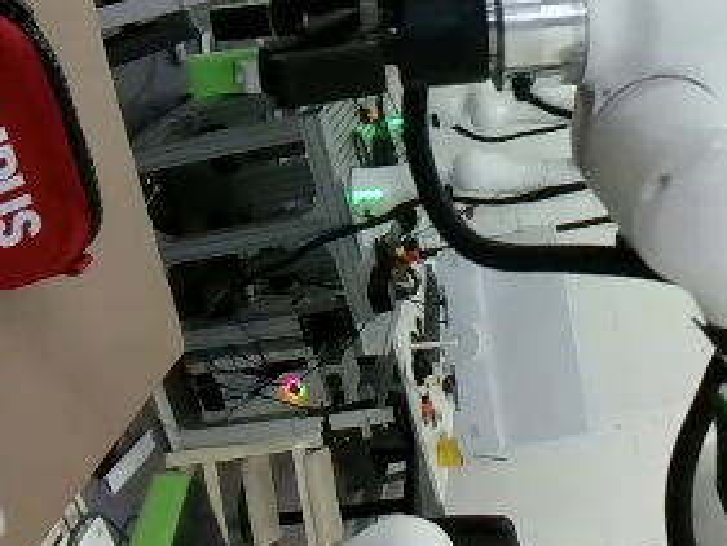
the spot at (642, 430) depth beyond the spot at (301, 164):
1.66m
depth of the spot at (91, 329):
0.82m
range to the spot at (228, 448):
2.80m
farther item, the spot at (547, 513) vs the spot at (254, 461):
the spot at (547, 513)
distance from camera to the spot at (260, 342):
2.83m
